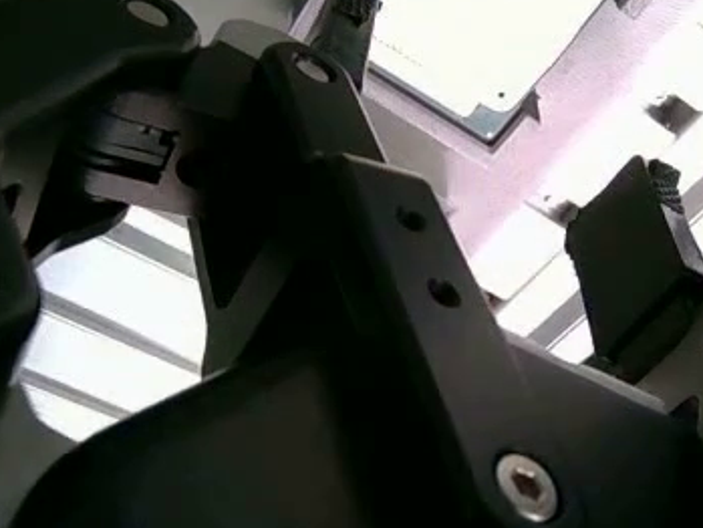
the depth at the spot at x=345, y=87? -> 11.6 cm
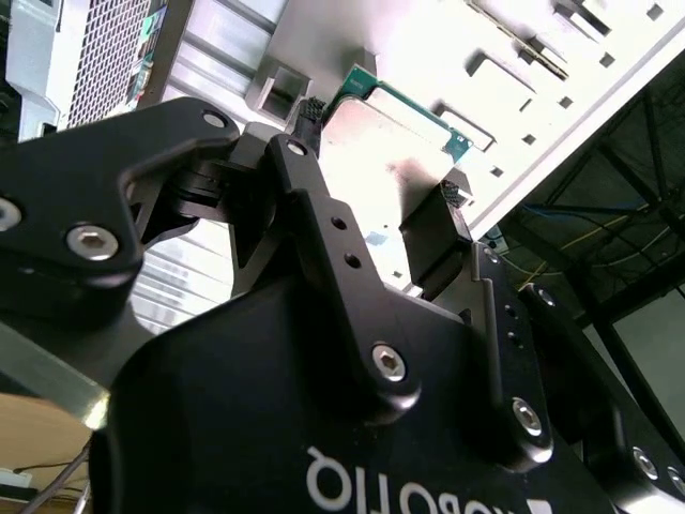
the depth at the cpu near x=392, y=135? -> 14.5 cm
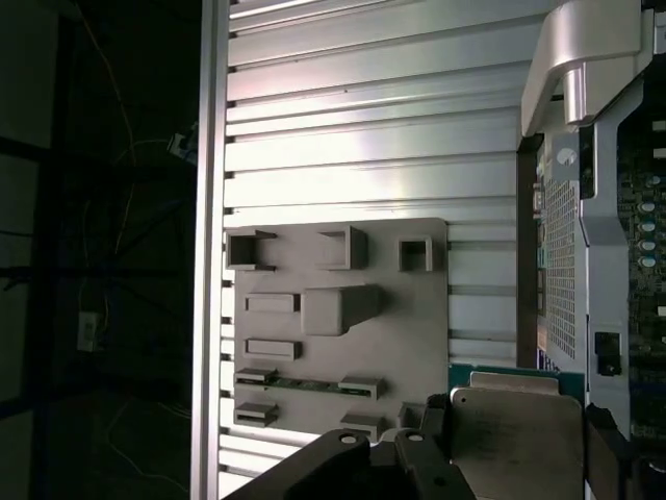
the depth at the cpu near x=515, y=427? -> 14.5 cm
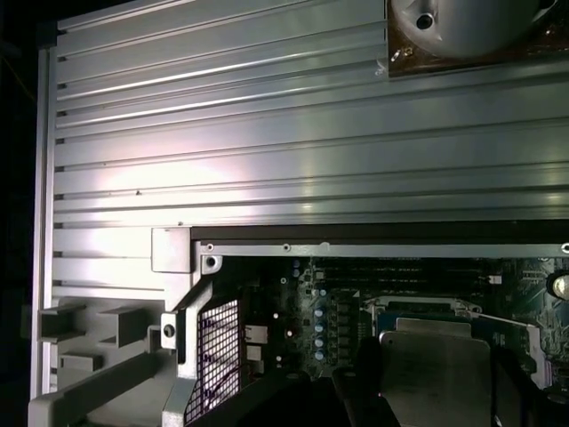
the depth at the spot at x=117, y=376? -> 33.0 cm
